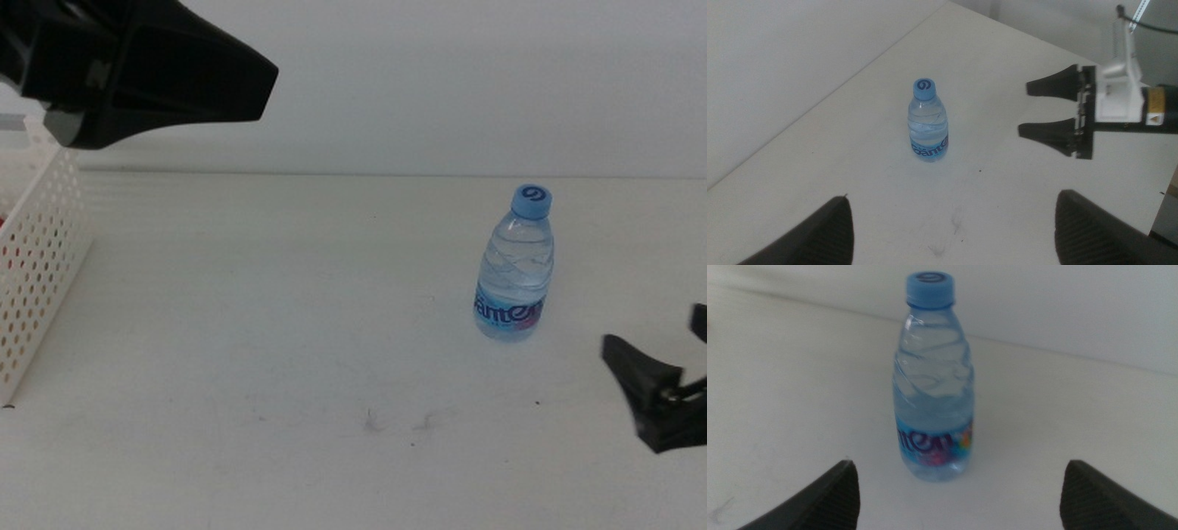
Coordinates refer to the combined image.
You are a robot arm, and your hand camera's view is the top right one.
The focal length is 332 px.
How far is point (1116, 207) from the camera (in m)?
0.524
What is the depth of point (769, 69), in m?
0.547
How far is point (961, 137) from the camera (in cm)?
61.2
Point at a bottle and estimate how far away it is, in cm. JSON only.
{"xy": [927, 120], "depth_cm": 48.5}
